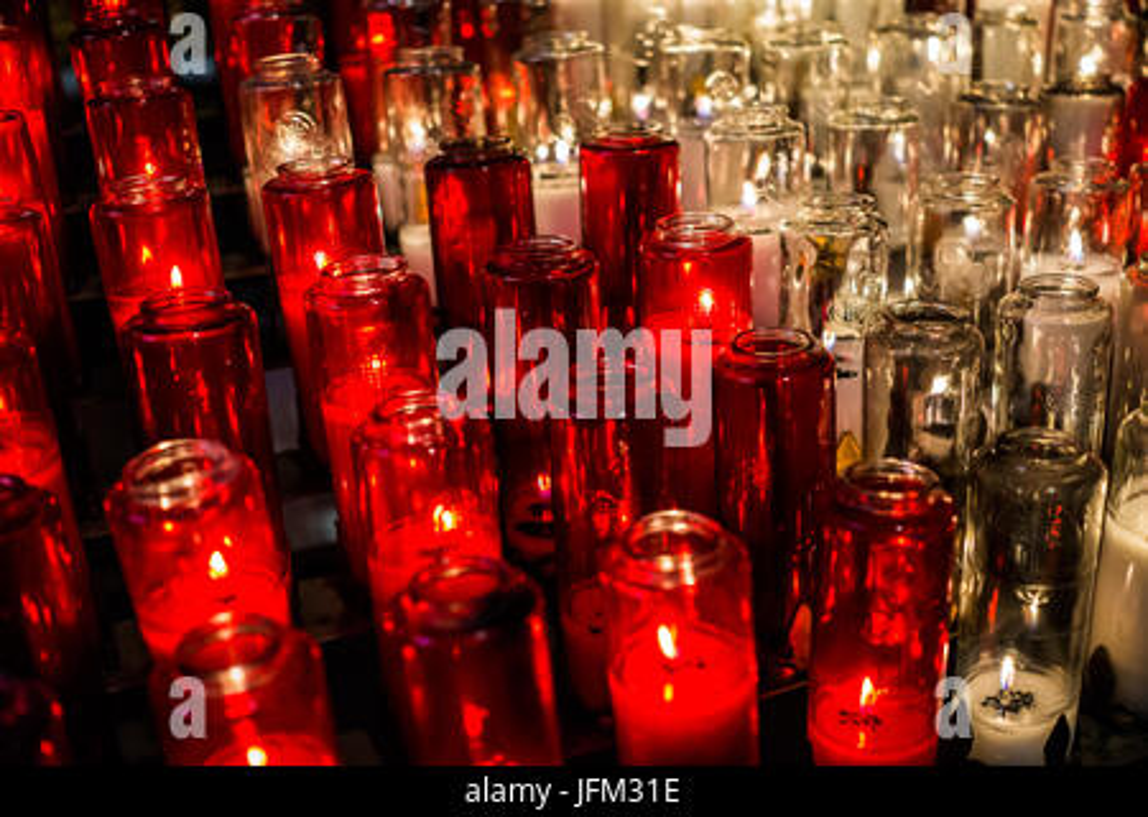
- What's the depth to the white candle @ 1016,711? Measure in cm. A rough figure will do. Answer in a sentence.
- In camera coordinates, the white candle @ 1016,711 has a depth of 101 cm.
- How wide does the hand have to open to take the red glass candle jar @ 776,476? Measure in cm. A rough figure will do. Answer in a sentence.
- Width-wise, the red glass candle jar @ 776,476 comes in at 6 cm.
- Measure the straight-line distance from the red glass candle jar @ 776,476 to the white candle @ 1016,711. Measure in cm. A rough figure will do. Answer in a sentence.
- The distance separating the red glass candle jar @ 776,476 and the white candle @ 1016,711 is roughly 18 cm.
- real length of the red glass candle jar @ 776,476? Measure in cm. A rough figure will do. Answer in a sentence.
- Lengthwise, the red glass candle jar @ 776,476 comes in at around 18 cm.
- Quick one: is the white candle @ 1016,711 under 3 cm wide?
- No.
